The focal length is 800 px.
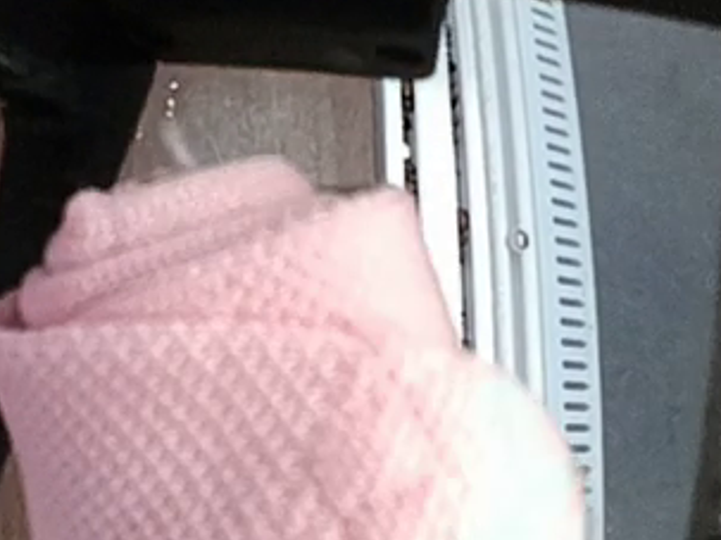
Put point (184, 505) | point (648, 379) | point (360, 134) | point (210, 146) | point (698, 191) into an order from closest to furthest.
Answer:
1. point (184, 505)
2. point (210, 146)
3. point (360, 134)
4. point (648, 379)
5. point (698, 191)

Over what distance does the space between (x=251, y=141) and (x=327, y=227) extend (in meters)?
0.31

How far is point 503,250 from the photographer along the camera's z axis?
409 mm

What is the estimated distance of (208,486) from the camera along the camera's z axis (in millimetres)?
55

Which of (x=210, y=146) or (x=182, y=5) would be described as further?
(x=210, y=146)

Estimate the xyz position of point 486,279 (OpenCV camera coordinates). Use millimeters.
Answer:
(63, 4, 400)

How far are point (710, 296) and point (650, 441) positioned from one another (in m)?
0.11

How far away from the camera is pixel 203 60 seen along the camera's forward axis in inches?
5.07

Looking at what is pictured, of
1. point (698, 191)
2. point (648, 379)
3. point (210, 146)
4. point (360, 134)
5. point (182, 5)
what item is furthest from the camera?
point (698, 191)

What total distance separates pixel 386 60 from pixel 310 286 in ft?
0.21

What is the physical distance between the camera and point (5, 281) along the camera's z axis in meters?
0.11

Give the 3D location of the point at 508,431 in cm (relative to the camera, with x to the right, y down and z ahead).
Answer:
(1.1, 1.2, 6.0)

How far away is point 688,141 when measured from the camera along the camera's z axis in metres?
0.50

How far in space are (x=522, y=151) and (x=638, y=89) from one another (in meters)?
0.12

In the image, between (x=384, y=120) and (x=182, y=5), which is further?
(x=384, y=120)

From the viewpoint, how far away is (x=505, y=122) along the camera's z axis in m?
0.43

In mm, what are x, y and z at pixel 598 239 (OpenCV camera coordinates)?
(134, -19, 441)

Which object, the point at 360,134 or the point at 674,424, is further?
the point at 674,424

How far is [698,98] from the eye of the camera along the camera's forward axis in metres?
0.52

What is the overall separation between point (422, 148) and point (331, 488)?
358mm

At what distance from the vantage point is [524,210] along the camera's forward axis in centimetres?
42.1

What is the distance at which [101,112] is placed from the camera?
0.399ft
